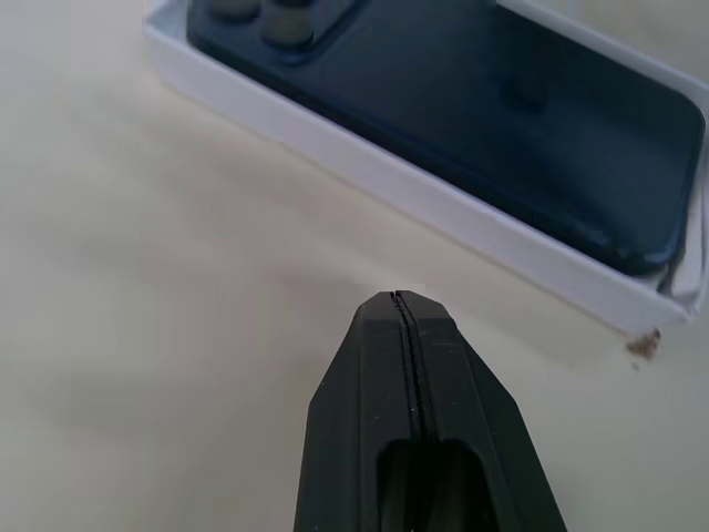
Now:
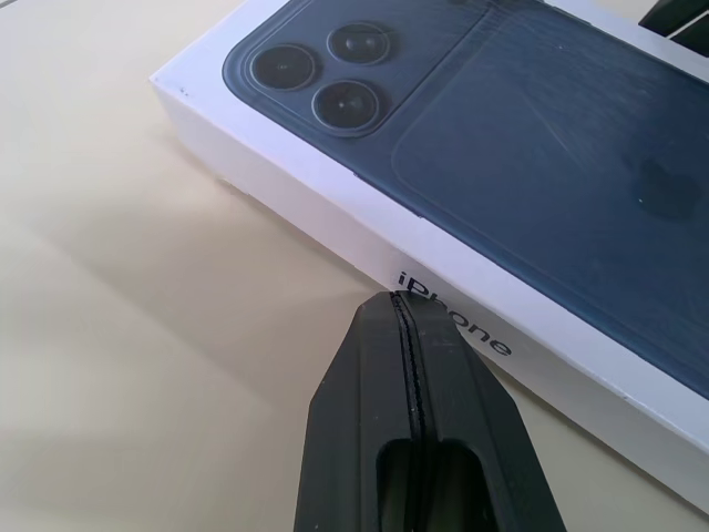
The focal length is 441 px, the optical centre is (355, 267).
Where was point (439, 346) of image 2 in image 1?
on the gripper
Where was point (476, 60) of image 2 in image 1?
out of view
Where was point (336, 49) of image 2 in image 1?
out of view
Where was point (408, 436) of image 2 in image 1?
on the gripper
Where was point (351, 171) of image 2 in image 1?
out of view
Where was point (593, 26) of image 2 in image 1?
out of view
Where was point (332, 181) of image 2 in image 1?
out of view
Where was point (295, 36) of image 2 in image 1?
out of view
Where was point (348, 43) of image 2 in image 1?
out of view
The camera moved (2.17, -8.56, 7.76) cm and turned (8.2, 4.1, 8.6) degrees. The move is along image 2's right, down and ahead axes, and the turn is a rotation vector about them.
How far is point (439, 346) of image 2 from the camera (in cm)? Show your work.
Same point in image 1: it moves with the camera, so can't triangulate
Depth by eye: about 7.0 cm
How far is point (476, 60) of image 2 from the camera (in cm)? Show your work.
Same point in image 1: out of view, so can't triangulate
Depth by eye: about 10.5 cm
